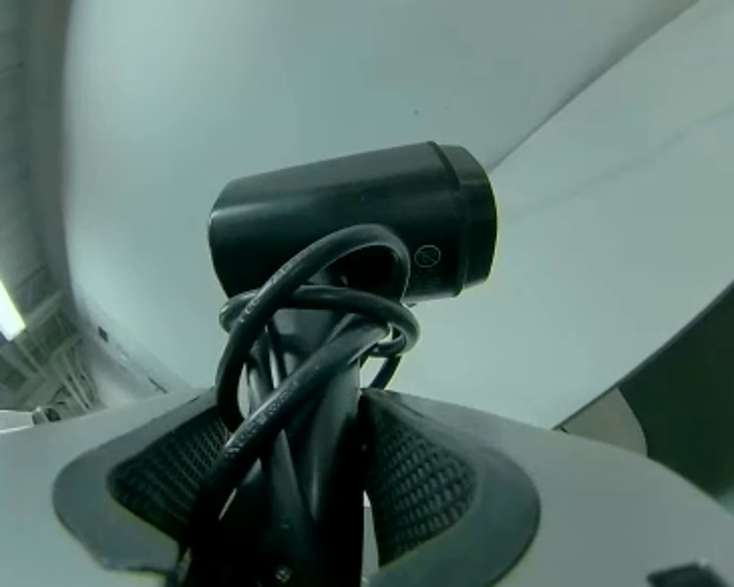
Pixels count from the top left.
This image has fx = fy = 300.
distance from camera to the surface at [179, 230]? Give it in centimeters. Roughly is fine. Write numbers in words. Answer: one hundred six centimetres
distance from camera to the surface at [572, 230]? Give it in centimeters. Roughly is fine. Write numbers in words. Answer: thirty-eight centimetres
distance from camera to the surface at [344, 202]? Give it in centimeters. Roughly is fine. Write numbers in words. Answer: twelve centimetres
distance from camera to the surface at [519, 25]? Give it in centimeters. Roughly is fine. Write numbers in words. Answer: forty-six centimetres
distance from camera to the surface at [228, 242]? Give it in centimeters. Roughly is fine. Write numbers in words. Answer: twelve centimetres
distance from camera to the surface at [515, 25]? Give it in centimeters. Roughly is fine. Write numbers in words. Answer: forty-six centimetres
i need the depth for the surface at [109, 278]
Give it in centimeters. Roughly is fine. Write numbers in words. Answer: one hundred fifty-two centimetres
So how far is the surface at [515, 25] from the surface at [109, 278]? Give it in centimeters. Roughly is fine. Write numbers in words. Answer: two hundred twenty-eight centimetres
